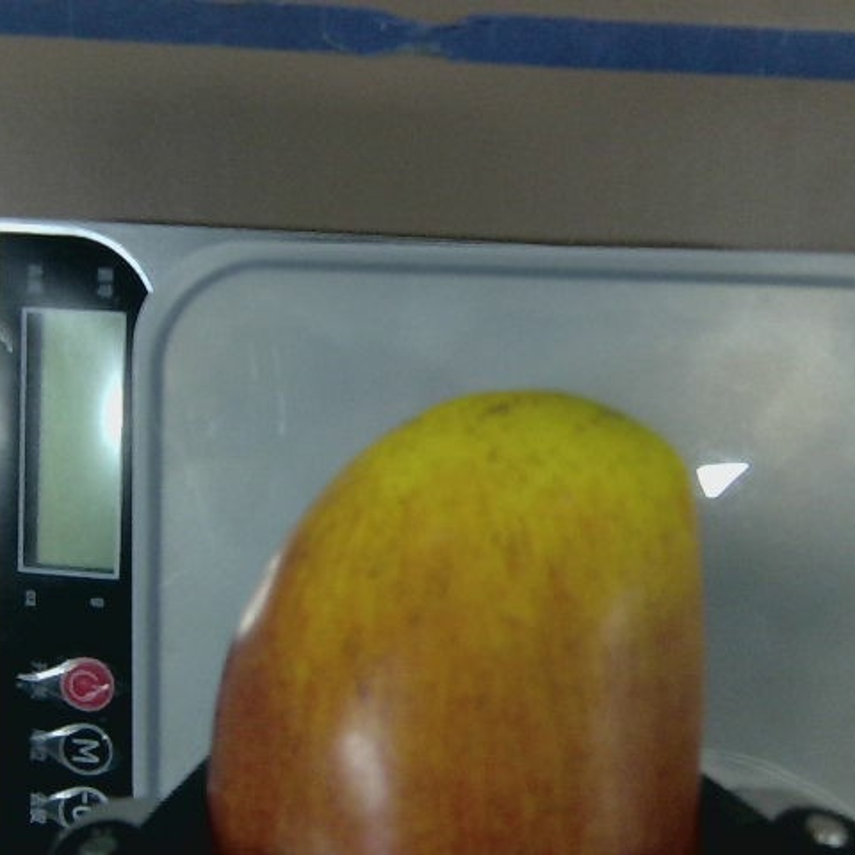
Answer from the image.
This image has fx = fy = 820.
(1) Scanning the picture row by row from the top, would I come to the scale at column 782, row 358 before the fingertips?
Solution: Yes.
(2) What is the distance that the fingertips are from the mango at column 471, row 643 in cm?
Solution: 4.6 centimetres away.
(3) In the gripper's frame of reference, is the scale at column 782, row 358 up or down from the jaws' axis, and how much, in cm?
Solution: You'd move 7.1 centimetres up.
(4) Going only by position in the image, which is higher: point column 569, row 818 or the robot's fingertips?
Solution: In the image, the robot's fingertips appear higher than point column 569, row 818.
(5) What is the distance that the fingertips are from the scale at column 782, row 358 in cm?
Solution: 10.6 centimetres away.
